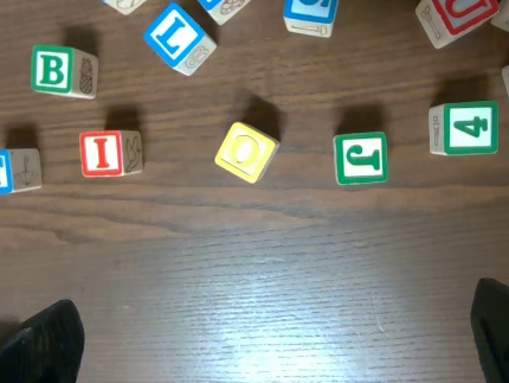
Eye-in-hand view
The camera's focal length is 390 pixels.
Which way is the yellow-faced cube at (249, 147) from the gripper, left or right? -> Left.
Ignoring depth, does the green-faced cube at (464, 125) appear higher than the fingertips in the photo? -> Yes.
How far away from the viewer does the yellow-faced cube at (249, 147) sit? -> 9.4 inches.
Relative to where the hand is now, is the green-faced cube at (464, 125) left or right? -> Right.
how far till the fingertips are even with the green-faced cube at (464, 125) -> 5.7 inches.
